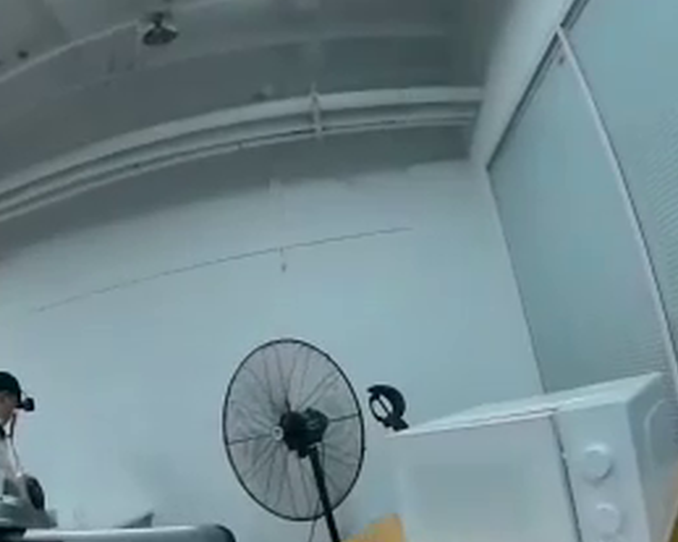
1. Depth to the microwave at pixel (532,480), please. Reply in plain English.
The camera sees the microwave at pixel (532,480) at a depth of 1.4 feet.
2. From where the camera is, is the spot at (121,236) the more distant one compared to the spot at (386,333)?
Yes.
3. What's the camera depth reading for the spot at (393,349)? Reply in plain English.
Relative to the camera, the spot at (393,349) sits at a depth of 7.6 feet.
